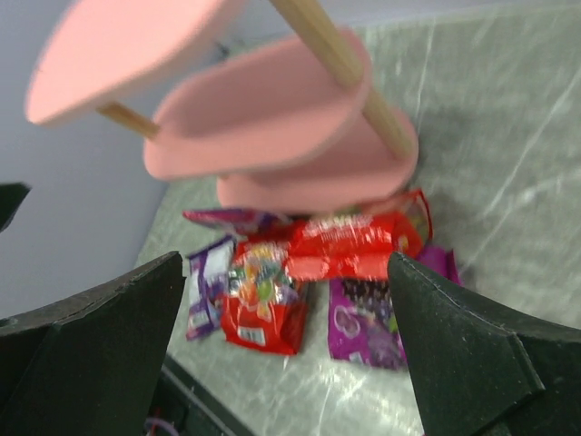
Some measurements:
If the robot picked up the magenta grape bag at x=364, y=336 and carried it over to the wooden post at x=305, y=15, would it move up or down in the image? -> Up.
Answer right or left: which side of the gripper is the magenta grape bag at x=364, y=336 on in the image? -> Right.
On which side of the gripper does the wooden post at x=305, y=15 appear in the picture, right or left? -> Right.
